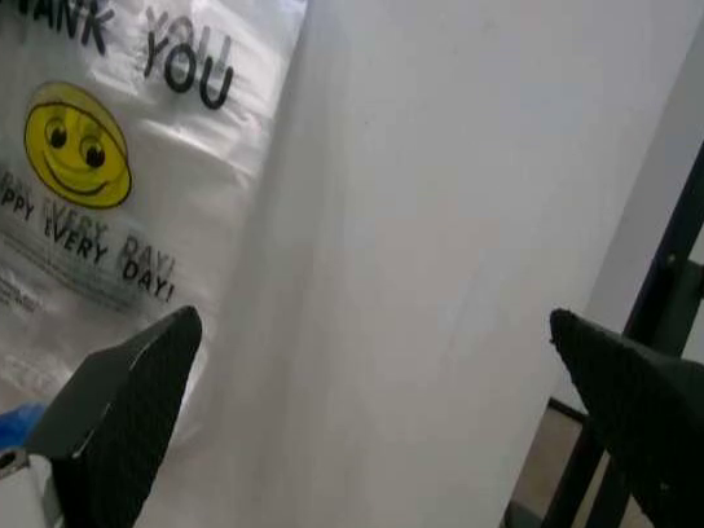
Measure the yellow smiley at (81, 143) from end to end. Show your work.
True size: about 7.8 cm
Opposite edges: (43, 182), (110, 115)
Apparent size = sqrt((110 - 43)^2 + (182 - 115)^2) = 95 px
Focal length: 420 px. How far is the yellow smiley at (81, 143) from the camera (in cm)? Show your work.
Depth = focal length * true size / apparent size = 420 * 7.8 / 95 = 34.5 cm
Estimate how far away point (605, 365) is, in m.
0.098
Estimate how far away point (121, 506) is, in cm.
8.3
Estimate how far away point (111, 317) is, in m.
0.372
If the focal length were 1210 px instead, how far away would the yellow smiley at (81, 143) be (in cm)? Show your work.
Depth = focal length * true size / apparent size = 1210 * 7.8 / 95 = 99.3 cm
